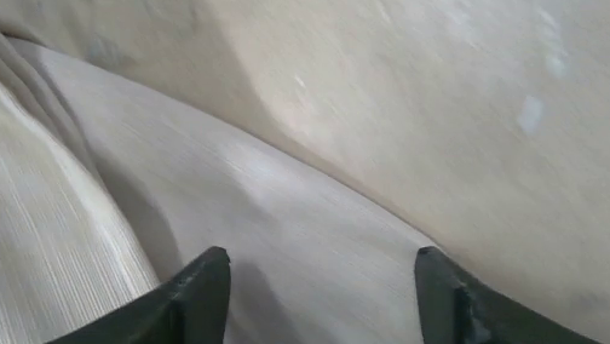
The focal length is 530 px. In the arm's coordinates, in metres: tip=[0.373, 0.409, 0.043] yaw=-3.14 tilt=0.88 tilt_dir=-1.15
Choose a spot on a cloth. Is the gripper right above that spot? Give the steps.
Cloth: at (21, 184)
Where the gripper would land: (328, 253)
Offset right in the picture ≈ -0.071 m
Offset up in the picture ≈ 0.021 m
Picture right, in the arm's axes = (cos(yaw), sin(yaw)) = (cos(-3.14), sin(-3.14)) = (-1.000, -0.002)
Picture up, in the arm's axes = (-sin(yaw), cos(yaw)) = (0.002, -1.000)
Move = offset right * picture right + offset up * picture up = -0.071 * (-1.000, -0.002) + 0.021 * (0.002, -1.000) = (0.071, -0.021) m
Target = tip + move = (0.373, 0.409) + (0.071, -0.021) = (0.444, 0.388) m
Length of the move = sqrt(0.071^2 + (-0.021)^2) = 0.074 m
Lined up (within 0.02 m)? 0.074 >= 0.02, so no
